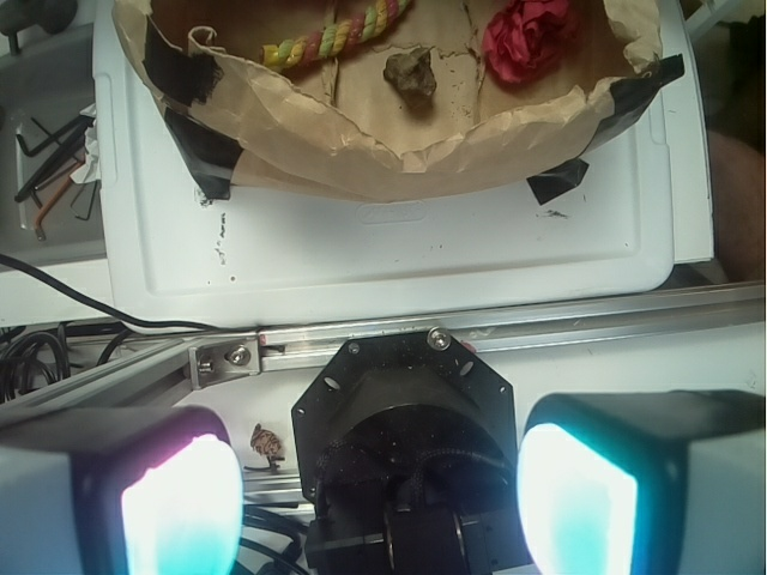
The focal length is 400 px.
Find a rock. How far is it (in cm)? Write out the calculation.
Pixel: (412, 72)
Edges: (387, 79), (431, 70)
Size in pixels = √((431 − 387)² + (79 − 70)²) = 45 px
Real size ≈ 3.1 cm
Depth = focal length × real size ÷ size in pixels = 400 × 3.1 ÷ 45 = 27.6 cm
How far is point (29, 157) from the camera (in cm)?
38.6
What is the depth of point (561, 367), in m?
0.299
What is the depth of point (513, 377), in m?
0.300
